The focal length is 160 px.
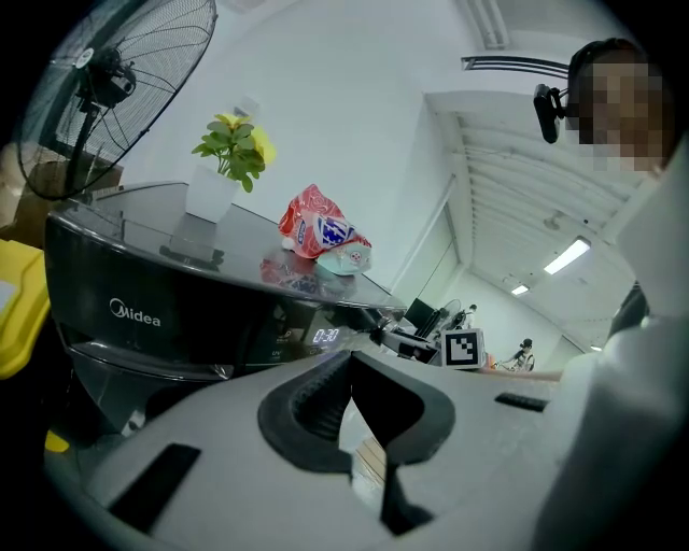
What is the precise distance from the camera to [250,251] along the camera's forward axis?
0.607ft

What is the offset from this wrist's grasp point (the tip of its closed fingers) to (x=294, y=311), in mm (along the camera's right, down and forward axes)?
(-61, -14, 47)

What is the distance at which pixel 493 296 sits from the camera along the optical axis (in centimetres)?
395.8

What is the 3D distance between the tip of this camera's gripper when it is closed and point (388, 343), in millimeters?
219

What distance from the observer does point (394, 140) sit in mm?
986

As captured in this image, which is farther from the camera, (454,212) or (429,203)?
(454,212)

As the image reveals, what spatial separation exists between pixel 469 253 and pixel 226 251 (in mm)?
5238

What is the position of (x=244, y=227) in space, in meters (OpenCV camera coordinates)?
(-0.193, -0.086, 0.271)

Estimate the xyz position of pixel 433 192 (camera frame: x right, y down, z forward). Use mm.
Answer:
(998, -942, 1644)

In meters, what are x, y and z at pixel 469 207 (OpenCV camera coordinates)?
(2.137, -1.152, 2.326)

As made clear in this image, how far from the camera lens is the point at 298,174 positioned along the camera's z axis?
2.532ft

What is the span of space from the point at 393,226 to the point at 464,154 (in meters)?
1.312

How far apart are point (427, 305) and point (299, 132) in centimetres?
262.1

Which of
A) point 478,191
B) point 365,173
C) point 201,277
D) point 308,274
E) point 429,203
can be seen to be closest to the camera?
point 201,277

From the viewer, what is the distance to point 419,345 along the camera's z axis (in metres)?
0.259

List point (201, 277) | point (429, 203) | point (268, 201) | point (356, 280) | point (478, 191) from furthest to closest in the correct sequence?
point (478, 191)
point (429, 203)
point (268, 201)
point (356, 280)
point (201, 277)

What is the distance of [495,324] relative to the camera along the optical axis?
3706mm

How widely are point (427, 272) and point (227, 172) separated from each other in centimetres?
336.4

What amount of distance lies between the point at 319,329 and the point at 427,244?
263.9 cm

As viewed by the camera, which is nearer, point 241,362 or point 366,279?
point 241,362

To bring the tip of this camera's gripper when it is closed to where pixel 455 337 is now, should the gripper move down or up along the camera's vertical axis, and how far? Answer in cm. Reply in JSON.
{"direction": "down", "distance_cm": 5.1}

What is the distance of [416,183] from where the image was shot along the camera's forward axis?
1.376m

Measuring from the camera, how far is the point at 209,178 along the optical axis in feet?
0.514

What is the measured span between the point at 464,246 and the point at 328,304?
15.220 feet

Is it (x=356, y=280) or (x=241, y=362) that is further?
(x=356, y=280)

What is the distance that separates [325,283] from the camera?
240 mm

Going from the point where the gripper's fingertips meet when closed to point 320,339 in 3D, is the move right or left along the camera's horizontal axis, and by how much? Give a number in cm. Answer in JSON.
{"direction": "left", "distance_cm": 4.3}
